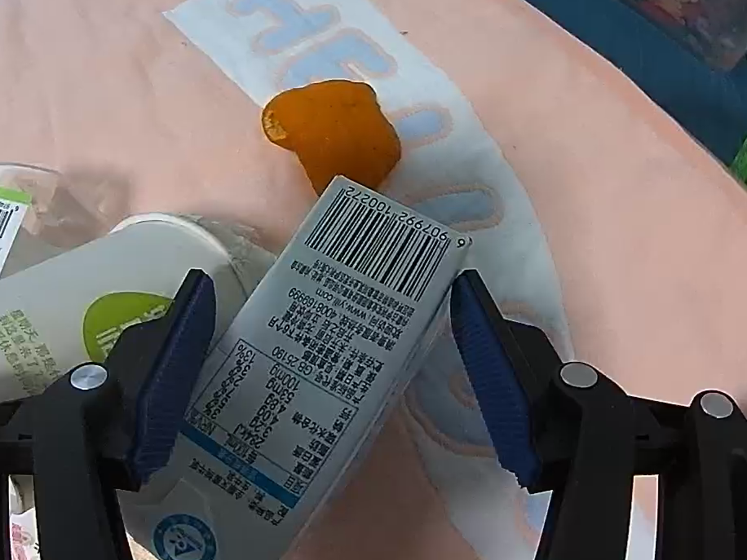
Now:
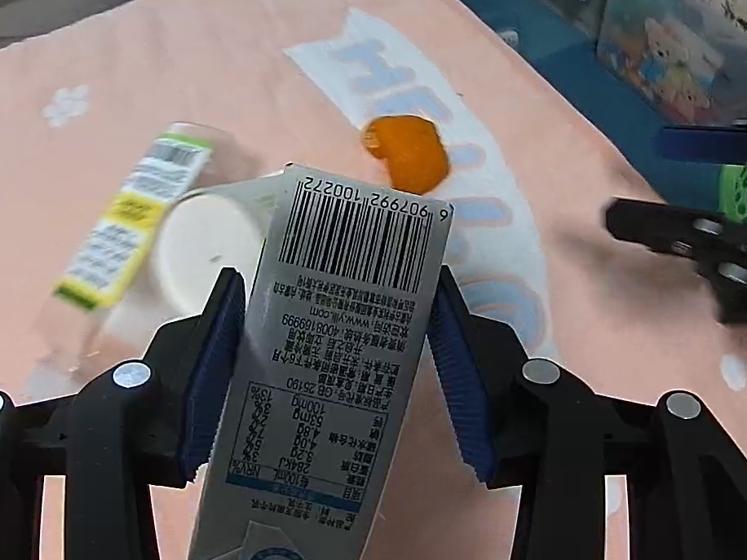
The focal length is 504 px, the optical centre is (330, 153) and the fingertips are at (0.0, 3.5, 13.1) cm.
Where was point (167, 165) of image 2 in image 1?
out of view
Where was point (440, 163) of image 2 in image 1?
[385, 144]
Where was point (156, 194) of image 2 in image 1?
out of view
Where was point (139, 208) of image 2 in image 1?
out of view
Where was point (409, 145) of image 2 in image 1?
[334, 127]
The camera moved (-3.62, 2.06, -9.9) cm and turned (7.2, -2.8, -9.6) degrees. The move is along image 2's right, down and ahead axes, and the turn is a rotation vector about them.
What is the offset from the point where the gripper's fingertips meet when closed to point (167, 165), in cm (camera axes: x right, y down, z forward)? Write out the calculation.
Same point in image 1: out of view, so can't triangulate
Depth: about 24.2 cm
Right of the camera: about -8.1 cm
Down from the camera: about 0.6 cm
From the fingertips = (right, down, depth) - fingertips = (-8.1, 0.6, 24.2) - (0.0, 3.5, 13.1) = (-8.1, -2.9, 11.1) cm
Between the fingers? no
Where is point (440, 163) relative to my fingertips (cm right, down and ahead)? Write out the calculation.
Same point in image 1: (385, 144)
Lens distortion: small
Without the rotation = (385, 144) rotated by (-7.2, 2.8, 9.6) degrees = (406, 219)
Shift in y = 219 - 163 = 56 px
Pixels from centre = 219 - 153 = 66 px
Depth = (focal length * move down - pixels from centre * move ahead) / shift = (504 * 2.06 - 66 * (-9.9)) / 56 = (1038.24 - (-653.4)) / 56 = 1691.64 / 56 = 30.2 cm
Right of the camera = (x - centre x) * depth / focal length = (440 - 330) * 30.2 / 504 = 6.6 cm
Down from the camera = (y - centre y) * depth / focal length = (163 - 153) * 30.2 / 504 = 0.6 cm
From the fingertips = (right, down, depth) - fingertips = (6.6, 0.6, 30.2) - (0.0, 3.5, 13.1) = (6.6, -2.9, 17.1) cm
Between the fingers? no
